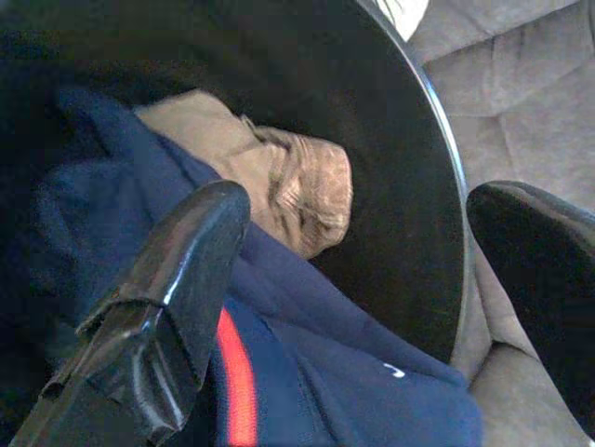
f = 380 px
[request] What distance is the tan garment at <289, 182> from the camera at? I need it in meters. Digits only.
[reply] 0.305
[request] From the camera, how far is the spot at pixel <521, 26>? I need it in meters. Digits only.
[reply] 0.712
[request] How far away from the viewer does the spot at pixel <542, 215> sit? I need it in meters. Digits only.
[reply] 0.076
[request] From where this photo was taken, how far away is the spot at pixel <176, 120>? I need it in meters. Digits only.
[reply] 0.265
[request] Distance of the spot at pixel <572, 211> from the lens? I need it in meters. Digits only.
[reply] 0.073
